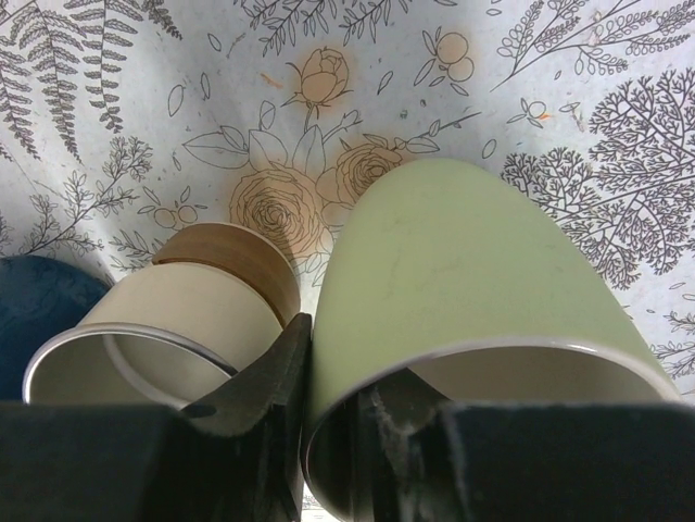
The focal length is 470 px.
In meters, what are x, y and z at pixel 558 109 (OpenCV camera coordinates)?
(0.073, -0.053, 0.166)

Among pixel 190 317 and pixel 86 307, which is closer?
pixel 190 317

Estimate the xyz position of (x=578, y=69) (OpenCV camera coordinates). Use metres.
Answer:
(0.077, -0.064, 0.159)

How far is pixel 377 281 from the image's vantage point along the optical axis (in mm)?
100

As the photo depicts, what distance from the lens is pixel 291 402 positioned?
8.9 cm

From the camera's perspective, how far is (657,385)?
0.277 feet

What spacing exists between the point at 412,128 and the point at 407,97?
0.037ft

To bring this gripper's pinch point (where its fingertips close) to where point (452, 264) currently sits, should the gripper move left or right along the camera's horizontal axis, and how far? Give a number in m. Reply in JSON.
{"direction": "right", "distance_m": 0.027}

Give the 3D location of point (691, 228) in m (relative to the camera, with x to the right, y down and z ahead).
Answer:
(0.131, -0.012, 0.183)

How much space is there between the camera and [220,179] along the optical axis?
18.6 cm

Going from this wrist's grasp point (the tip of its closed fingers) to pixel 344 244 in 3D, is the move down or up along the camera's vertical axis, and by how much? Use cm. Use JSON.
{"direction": "up", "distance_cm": 2.5}

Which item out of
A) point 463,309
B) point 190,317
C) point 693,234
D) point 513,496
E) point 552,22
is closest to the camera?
point 513,496

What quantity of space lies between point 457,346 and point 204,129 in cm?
13.8

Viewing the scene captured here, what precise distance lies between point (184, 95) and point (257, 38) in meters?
0.035

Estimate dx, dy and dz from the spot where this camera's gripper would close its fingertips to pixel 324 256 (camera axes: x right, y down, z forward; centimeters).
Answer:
(-0.4, -2.2, 5.1)

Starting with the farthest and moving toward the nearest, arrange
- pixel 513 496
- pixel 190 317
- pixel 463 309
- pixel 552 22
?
pixel 552 22 → pixel 190 317 → pixel 463 309 → pixel 513 496

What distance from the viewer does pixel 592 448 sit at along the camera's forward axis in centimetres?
3.3

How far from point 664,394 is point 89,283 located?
210 millimetres

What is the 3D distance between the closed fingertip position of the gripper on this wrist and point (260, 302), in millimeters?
26

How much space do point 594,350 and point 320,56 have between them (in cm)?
12.9

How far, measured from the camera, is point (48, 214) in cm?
19.9

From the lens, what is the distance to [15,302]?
0.569 feet

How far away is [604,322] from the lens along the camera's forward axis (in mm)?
88

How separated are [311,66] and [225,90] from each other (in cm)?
3.3

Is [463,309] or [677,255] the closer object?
[463,309]

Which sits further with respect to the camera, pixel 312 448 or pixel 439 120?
pixel 439 120

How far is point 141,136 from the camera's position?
0.590ft
